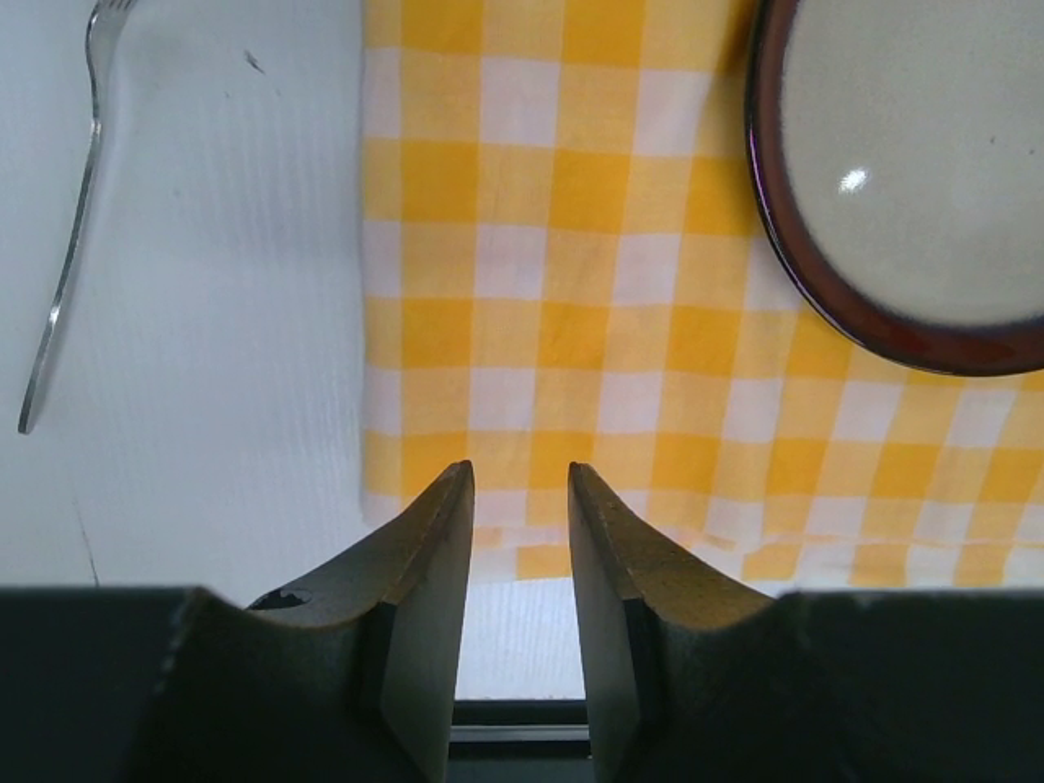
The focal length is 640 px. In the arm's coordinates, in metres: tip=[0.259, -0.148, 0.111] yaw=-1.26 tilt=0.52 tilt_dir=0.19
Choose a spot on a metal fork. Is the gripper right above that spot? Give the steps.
Metal fork: at (100, 25)
Spot straight below the gripper: (503, 358)
Offset right in the image ~ -0.120 m
Offset up in the image ~ 0.107 m
Image right, in the arm's axes = (cos(yaw), sin(yaw)) = (cos(-1.26), sin(-1.26)) = (0.306, -0.952)
Image up, in the arm's axes = (-sin(yaw), cos(yaw)) = (0.952, 0.306)
Move = offset right * image right + offset up * image up = -0.120 * (0.306, -0.952) + 0.107 * (0.952, 0.306) = (0.065, 0.147) m
New position = tip + move = (0.259, -0.148) + (0.065, 0.147) = (0.324, -0.001) m
Length of the move = sqrt(0.065**2 + 0.147**2) = 0.161 m
Lined up (within 0.02 m)? 0.161 >= 0.02, so no
